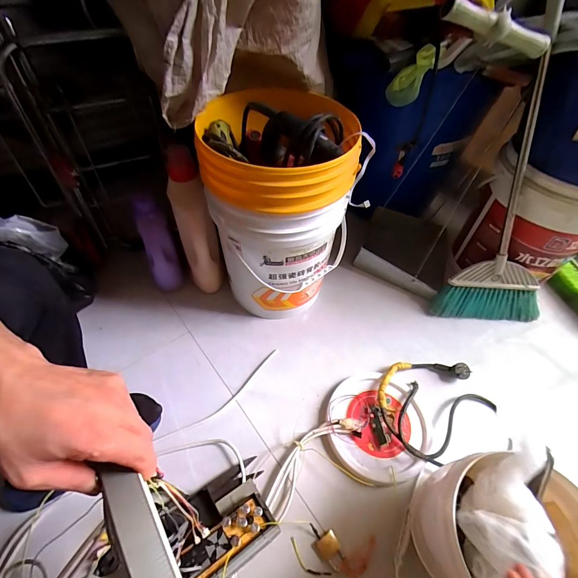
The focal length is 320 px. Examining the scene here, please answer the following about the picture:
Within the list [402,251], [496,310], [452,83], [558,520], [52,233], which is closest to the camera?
[558,520]

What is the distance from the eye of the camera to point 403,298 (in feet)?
3.014

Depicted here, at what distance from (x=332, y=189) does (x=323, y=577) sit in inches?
26.29

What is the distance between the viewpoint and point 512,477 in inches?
17.14

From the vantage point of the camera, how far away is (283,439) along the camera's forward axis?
2.188ft

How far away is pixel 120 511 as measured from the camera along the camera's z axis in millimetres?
244

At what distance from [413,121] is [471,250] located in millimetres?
424

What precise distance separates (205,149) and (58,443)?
442 mm

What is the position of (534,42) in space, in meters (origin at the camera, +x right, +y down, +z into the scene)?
(0.382, -0.385, 0.494)

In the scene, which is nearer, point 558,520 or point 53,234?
point 558,520

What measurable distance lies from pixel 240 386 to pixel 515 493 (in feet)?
1.713

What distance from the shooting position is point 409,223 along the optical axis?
104.0 cm

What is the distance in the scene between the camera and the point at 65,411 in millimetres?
232

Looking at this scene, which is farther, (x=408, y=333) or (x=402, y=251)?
(x=402, y=251)

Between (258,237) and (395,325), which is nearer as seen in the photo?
(258,237)

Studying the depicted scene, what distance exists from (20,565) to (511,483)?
0.781 metres

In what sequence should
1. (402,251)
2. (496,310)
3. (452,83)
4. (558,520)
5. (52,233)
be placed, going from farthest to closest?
(402,251)
(496,310)
(52,233)
(452,83)
(558,520)

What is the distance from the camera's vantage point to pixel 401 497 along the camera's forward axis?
0.608 metres

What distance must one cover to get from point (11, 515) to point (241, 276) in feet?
2.016

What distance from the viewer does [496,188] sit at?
78.3cm

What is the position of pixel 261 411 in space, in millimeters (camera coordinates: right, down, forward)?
(-61, 273, 703)

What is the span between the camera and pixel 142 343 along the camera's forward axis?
0.801 meters

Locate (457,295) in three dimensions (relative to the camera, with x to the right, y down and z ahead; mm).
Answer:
(453, 17, 850)
